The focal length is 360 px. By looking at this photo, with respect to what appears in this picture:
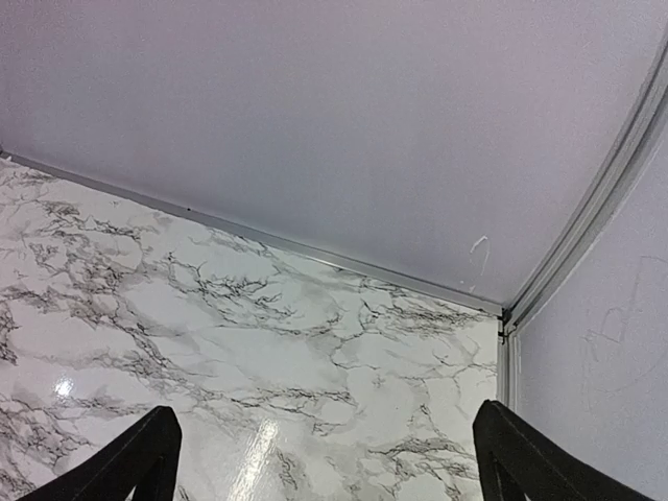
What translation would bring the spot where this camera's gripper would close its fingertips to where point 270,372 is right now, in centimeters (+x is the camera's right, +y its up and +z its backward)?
(-6.0, -8.2, -27.6)

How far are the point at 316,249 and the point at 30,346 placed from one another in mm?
412

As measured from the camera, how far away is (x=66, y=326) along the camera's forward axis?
1.181ft

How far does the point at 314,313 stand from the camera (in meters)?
0.433

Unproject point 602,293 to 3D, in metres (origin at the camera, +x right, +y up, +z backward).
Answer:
(0.302, -0.050, -0.310)

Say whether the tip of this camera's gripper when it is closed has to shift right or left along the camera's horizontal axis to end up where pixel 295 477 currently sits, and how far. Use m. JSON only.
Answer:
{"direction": "left", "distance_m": 0.029}

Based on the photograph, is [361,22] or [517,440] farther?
[361,22]

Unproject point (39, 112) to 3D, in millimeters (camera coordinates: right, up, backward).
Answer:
(-552, 261, -506)

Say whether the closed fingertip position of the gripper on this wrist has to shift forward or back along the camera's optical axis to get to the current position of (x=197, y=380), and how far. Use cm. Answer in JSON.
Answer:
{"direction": "forward", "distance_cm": 25.6}

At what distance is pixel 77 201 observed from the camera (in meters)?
0.519

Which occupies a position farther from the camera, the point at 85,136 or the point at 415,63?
the point at 85,136

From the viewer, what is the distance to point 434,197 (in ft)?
1.376

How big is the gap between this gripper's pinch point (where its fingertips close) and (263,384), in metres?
0.289

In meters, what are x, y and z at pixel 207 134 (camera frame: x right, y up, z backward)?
(-0.159, 0.152, -0.449)

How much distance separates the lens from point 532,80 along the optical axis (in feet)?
0.959

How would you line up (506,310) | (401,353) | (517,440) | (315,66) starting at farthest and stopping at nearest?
(506,310) → (401,353) → (315,66) → (517,440)

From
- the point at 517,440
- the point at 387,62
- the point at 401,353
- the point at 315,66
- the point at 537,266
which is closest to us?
the point at 517,440

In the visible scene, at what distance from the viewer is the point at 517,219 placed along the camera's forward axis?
0.401 meters

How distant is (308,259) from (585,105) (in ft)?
1.298

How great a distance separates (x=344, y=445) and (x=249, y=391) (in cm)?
11.2

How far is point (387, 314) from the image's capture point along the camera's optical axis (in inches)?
17.55

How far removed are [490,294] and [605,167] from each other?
25.1cm

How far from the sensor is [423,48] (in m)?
0.308

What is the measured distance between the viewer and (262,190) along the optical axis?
0.488m

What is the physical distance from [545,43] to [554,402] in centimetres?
38.2

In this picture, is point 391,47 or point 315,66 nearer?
point 391,47

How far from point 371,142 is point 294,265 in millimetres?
193
